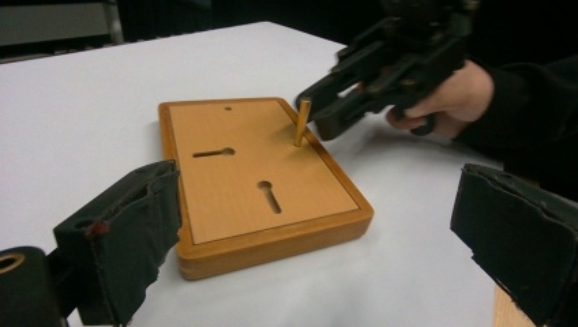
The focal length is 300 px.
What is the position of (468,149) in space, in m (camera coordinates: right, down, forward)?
(0.194, -0.016, 0.319)

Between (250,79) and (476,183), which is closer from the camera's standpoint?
(476,183)

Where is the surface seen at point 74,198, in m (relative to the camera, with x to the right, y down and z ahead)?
(-0.141, 0.023, 0.192)

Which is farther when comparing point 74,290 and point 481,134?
point 481,134

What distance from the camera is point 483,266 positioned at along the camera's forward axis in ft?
0.276

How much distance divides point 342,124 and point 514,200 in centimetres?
14.8

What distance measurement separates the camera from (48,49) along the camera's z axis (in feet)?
4.279

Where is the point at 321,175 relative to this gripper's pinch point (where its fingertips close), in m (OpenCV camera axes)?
(0.013, 0.001, 0.100)

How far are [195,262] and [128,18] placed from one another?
58.79 inches

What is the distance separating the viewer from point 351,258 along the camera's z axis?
18.5cm

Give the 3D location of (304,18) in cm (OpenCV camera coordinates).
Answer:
(3.9, -36.2, 73.4)

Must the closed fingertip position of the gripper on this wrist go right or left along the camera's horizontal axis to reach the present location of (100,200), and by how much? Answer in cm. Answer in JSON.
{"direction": "left", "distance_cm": 5.2}

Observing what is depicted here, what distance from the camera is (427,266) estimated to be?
18.7cm

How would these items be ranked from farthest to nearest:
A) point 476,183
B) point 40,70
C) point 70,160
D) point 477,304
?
point 40,70 → point 70,160 → point 477,304 → point 476,183

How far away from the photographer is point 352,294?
0.165 meters

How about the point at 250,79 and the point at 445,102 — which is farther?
the point at 250,79

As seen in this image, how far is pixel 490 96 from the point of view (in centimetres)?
25.2

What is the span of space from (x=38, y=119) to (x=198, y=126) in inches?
5.70

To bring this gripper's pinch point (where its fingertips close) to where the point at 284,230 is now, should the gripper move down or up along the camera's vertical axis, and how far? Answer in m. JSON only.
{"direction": "down", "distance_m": 0.031}

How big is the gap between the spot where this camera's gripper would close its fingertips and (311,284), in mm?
81

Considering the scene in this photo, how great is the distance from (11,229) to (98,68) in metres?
0.248

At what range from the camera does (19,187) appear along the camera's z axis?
194 millimetres

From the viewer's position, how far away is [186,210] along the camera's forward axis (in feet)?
0.562

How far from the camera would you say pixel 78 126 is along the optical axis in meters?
0.256

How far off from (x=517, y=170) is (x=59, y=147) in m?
0.426

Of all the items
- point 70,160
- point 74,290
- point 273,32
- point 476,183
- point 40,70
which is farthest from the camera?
point 273,32

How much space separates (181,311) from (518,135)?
0.307 metres
